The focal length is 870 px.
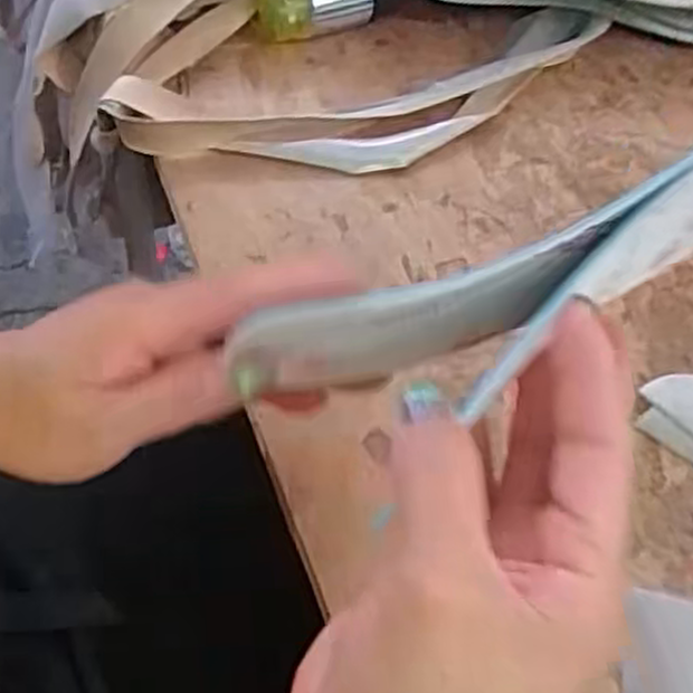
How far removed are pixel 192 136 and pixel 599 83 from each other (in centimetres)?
23.5

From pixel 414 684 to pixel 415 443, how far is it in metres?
0.058

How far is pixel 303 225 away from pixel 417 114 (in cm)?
9.0

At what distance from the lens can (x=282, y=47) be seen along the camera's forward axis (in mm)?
475

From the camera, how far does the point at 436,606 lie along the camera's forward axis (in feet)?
0.716

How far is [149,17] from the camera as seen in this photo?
0.443m

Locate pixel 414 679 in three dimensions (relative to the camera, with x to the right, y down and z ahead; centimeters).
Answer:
(1.3, 7.6, 21.9)

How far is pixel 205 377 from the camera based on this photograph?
0.943 ft

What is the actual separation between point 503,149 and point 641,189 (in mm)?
199

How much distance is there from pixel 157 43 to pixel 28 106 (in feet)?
0.429

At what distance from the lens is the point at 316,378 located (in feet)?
1.045

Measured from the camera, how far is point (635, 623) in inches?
14.09

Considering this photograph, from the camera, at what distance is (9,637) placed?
38.5 cm

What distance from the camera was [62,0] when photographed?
0.450 m

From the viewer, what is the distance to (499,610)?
0.222 m

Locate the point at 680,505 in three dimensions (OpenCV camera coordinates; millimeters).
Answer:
(129, 60, 389)

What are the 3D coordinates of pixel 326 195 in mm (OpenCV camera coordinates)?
(-11, -77, 432)
